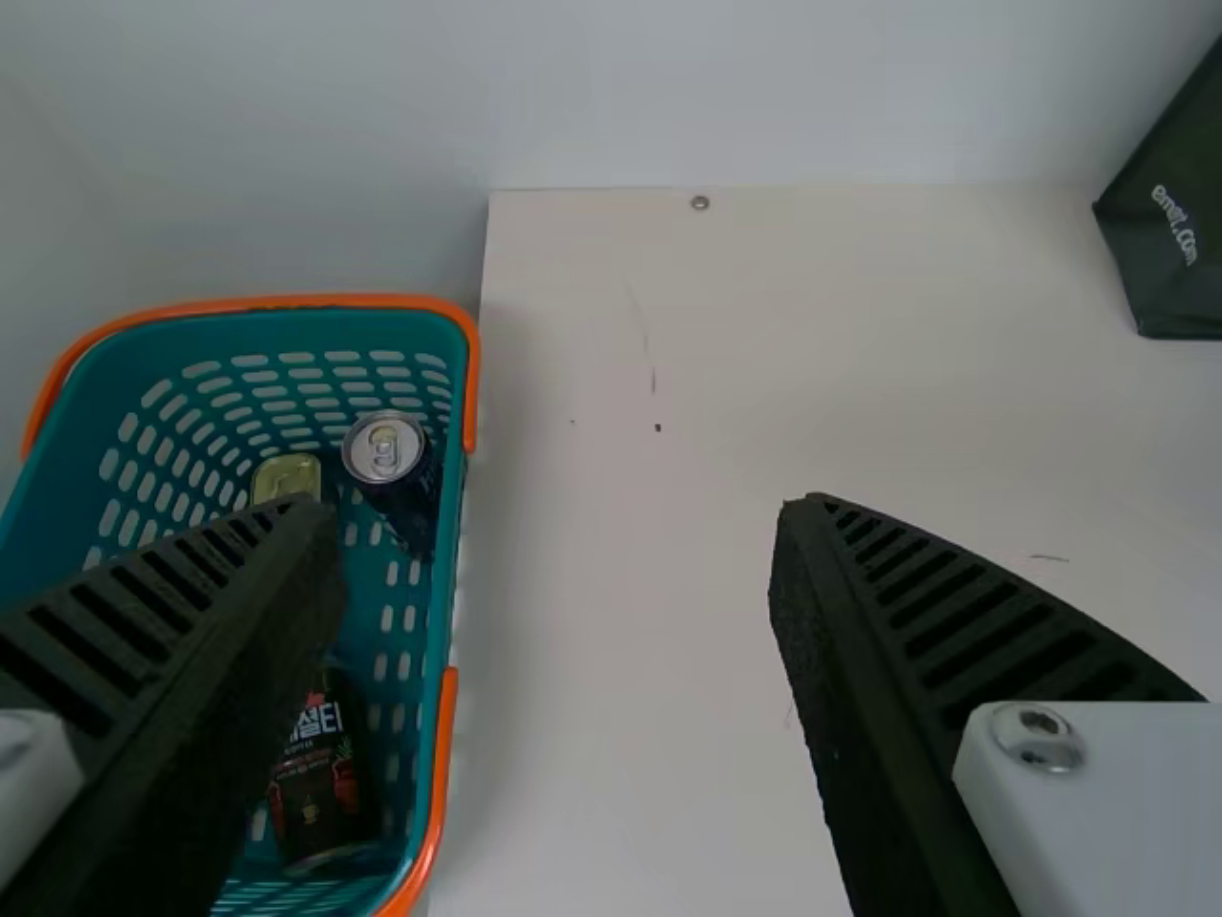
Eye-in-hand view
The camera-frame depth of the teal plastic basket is 526 mm.
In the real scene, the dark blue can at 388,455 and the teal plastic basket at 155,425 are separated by 186 mm, point to point.
